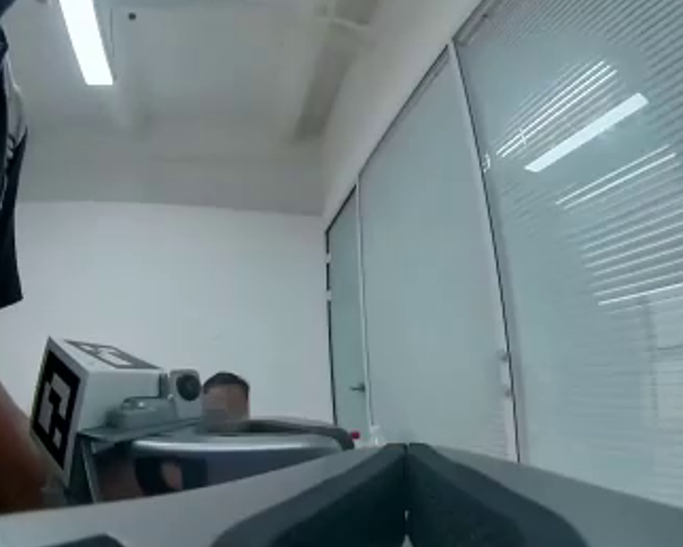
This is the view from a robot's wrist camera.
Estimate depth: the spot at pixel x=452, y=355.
It's 100.1 centimeters away.
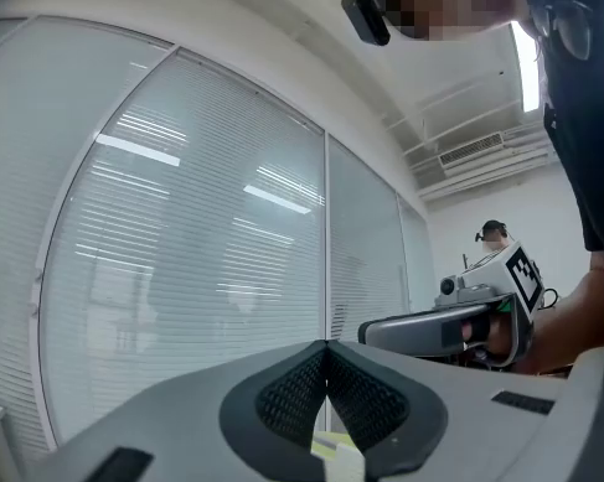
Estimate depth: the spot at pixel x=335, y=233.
It's 103.8 centimeters away.
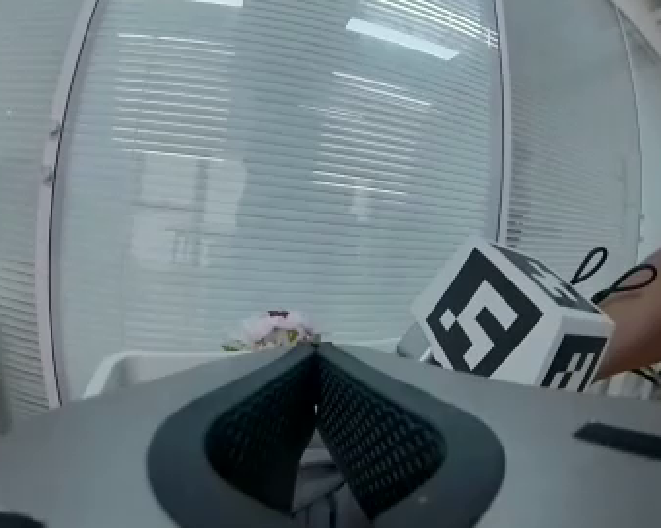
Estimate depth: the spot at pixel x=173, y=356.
It's 25.7 centimeters away.
